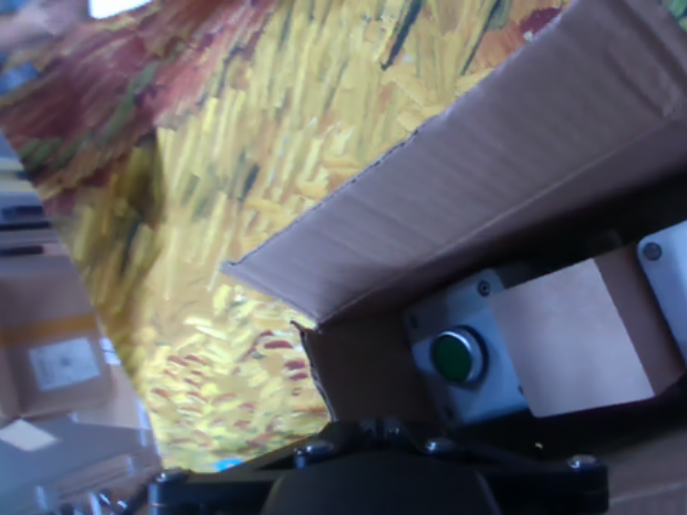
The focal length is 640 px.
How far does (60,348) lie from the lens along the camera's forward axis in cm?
161.3

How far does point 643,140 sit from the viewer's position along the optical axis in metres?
0.201

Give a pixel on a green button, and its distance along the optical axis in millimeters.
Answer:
[455, 356], 317 millimeters

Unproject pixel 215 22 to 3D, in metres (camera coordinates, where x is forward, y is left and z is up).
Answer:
(0.551, 0.107, 0.197)

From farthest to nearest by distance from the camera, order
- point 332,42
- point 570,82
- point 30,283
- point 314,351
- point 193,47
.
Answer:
point 30,283 > point 193,47 > point 332,42 > point 314,351 > point 570,82

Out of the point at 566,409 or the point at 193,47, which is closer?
the point at 566,409

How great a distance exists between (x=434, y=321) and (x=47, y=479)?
5.702 feet

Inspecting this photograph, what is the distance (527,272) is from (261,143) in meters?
0.284

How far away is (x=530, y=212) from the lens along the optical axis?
0.244m

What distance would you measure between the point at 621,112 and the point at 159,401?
0.581 meters

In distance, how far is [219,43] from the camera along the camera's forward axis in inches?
21.78

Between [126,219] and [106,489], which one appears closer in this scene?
[126,219]

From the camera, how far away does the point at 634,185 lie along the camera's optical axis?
0.270m

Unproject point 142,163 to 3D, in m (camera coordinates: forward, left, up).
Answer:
(0.636, 0.192, 0.090)

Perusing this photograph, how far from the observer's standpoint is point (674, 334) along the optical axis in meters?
0.258

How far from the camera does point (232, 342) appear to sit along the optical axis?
58.7cm

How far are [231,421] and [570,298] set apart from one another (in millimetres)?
408

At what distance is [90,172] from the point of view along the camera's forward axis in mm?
607
